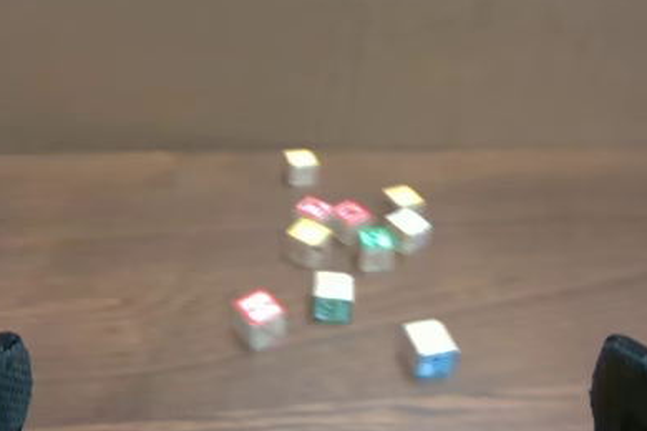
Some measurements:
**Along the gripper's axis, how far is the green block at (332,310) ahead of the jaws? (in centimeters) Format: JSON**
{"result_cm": 28.7}

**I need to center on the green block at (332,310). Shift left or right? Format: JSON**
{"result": "right"}

